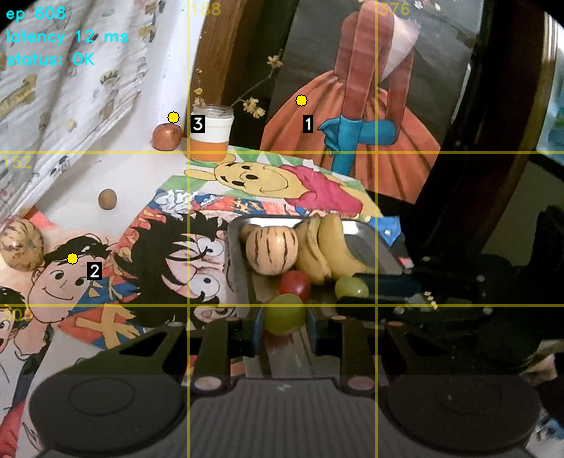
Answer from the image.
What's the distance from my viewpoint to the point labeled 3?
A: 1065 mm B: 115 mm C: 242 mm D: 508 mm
D: 508 mm
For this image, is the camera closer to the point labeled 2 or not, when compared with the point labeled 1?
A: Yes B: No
A: Yes
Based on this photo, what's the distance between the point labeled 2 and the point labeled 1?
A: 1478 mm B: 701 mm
B: 701 mm
